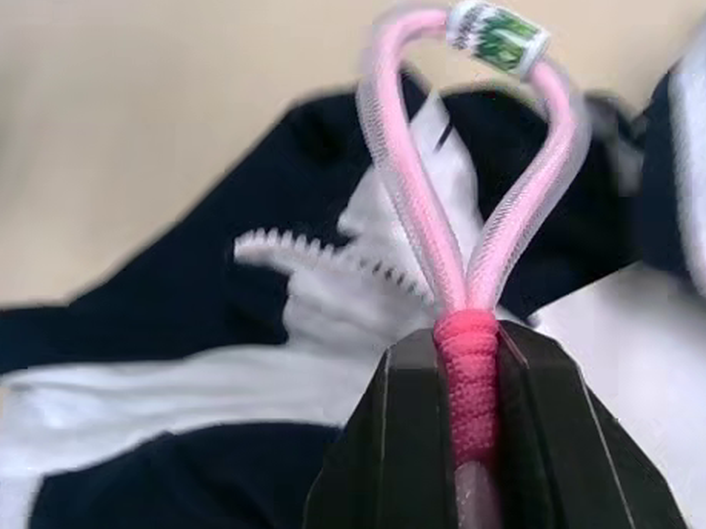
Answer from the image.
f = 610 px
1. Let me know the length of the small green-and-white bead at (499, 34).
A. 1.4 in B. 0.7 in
B. 0.7 in
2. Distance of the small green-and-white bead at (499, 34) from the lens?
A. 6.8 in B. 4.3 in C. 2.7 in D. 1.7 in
B. 4.3 in
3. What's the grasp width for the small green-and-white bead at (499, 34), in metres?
0.010 m.
